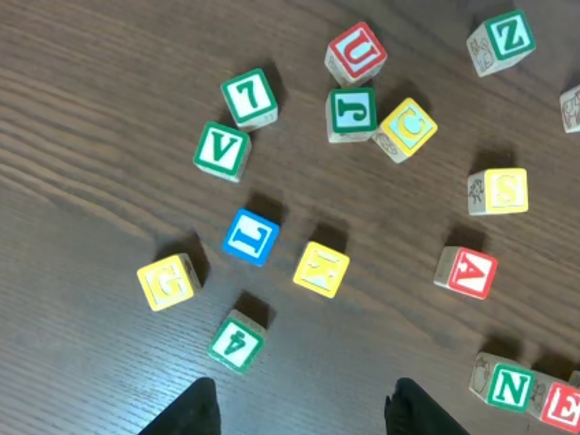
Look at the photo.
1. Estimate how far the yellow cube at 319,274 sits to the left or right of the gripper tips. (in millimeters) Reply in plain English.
The lateral offset of the yellow cube at 319,274 from the gripper fingertips is 13 millimeters right.
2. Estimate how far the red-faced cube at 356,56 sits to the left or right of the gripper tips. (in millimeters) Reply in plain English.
The lateral offset of the red-faced cube at 356,56 from the gripper fingertips is 38 millimeters right.
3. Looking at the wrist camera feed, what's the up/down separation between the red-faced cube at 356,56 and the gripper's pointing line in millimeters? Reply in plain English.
Looking through the wrist camera, the vertical separation between the gripper's forward line and the red-faced cube at 356,56 is 56 millimeters up.
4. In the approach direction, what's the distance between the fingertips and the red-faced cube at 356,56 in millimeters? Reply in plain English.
The approach depth from the fingertips to the red-faced cube at 356,56 is about 254 millimeters.
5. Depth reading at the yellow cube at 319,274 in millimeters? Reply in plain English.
Looking through the camera, the yellow cube at 319,274 is about 300 millimeters away.
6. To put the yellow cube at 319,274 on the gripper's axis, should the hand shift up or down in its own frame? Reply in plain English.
In the tool frame, the vertical direction toward the yellow cube at 319,274 is down.
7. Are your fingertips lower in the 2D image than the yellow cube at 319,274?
Yes.
